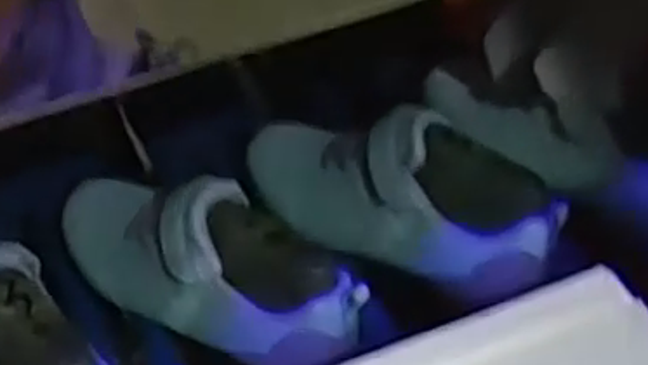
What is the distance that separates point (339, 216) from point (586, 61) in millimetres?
196

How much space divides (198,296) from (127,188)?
0.390ft

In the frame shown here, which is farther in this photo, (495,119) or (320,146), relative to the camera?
(495,119)

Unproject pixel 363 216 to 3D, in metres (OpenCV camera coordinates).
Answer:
(0.027, 0.024, 0.708)

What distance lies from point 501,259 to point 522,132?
15.5 centimetres

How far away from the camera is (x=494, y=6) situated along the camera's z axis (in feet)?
2.48

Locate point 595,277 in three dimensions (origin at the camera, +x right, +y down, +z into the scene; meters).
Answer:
(0.160, 0.057, 0.623)

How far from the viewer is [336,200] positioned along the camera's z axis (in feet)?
2.36

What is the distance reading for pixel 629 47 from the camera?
0.70 m

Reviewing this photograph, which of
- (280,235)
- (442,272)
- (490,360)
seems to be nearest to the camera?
(490,360)

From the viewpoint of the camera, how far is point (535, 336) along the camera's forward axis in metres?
0.56

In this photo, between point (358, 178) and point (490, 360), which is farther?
point (358, 178)

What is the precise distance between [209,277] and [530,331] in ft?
0.65

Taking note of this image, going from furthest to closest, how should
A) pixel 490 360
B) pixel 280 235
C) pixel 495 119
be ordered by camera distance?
pixel 495 119 > pixel 280 235 > pixel 490 360

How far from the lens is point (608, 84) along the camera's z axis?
718 mm

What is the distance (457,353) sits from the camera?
0.56 m

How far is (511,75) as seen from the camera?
30.10 inches

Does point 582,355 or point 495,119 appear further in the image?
point 495,119

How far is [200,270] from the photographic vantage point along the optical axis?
631 mm

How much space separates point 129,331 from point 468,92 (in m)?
0.32

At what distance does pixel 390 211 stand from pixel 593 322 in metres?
0.17

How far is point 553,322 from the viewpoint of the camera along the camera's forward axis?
57.1 cm

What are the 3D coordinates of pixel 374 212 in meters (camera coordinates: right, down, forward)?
(0.034, 0.021, 0.704)
